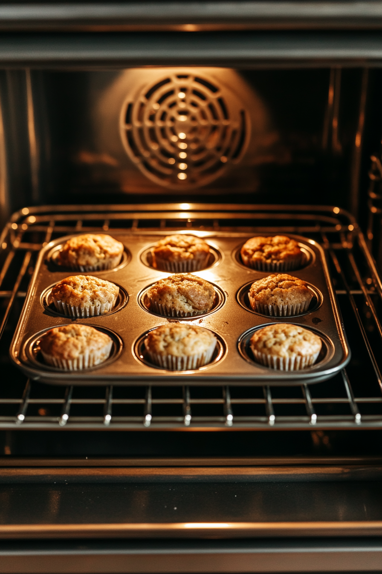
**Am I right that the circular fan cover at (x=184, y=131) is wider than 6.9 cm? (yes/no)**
Yes.

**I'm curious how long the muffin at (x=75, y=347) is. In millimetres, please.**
About 66 mm.

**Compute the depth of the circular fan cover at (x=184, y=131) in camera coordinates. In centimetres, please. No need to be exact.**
About 100 cm.

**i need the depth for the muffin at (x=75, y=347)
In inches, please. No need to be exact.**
About 32 in.

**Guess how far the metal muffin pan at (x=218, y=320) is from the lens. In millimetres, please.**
About 858 mm.

